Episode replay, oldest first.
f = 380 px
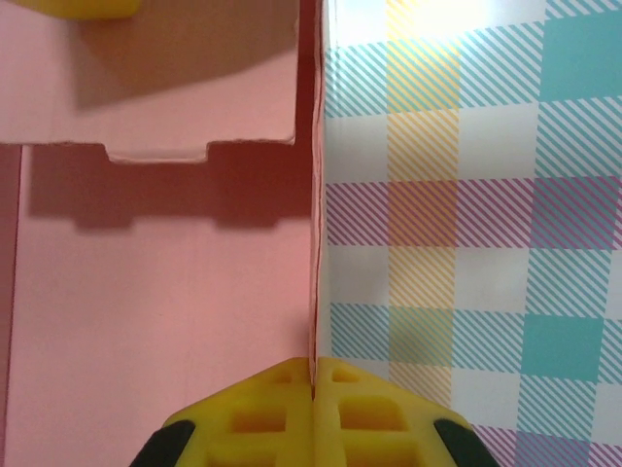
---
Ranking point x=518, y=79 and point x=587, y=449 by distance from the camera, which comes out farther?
Point x=587, y=449 is further away.
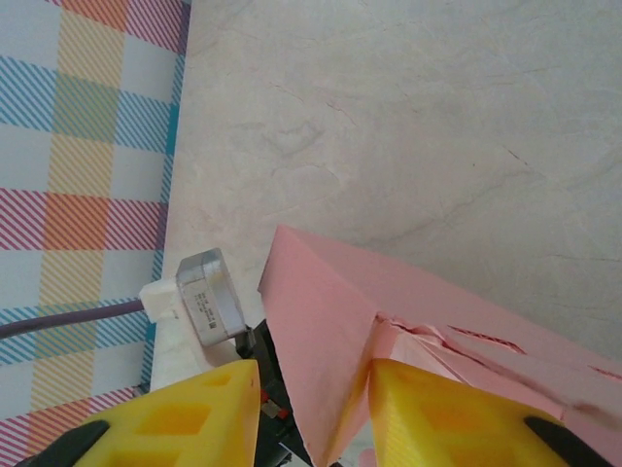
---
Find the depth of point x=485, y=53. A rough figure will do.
Approximately 11 in.
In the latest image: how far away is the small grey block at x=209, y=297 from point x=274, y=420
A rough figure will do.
Looks like 3 in.
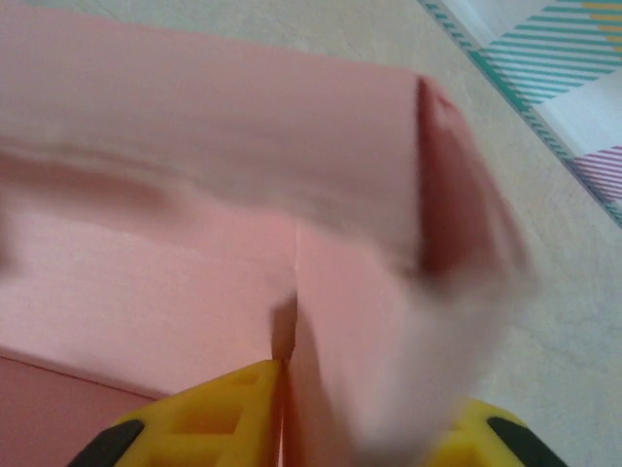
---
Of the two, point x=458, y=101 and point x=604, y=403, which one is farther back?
I'd go with point x=604, y=403.
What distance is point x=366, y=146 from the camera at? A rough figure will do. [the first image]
I'd estimate 20 in.
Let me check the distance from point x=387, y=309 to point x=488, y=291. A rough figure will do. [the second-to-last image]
Somewhere around 9 in.
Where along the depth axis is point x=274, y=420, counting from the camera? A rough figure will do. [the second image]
I'd say 7 in.
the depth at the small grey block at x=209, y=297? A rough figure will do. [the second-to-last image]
7 in from the camera.
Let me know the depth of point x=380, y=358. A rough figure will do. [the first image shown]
Close to 22 in.
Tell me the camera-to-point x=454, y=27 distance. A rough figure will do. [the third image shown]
Maybe 14 in.
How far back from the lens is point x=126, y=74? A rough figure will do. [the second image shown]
24 in or so.
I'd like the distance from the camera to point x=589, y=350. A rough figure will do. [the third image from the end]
Close to 19 in.
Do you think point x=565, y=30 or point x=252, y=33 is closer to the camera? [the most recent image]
Point x=252, y=33 is nearer the lens.
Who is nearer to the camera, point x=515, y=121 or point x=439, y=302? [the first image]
Point x=515, y=121 is in front.
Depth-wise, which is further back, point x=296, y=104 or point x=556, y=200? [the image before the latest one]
Point x=296, y=104 is further away.
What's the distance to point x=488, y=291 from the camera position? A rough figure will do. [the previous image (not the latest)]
Roughly 11 in.
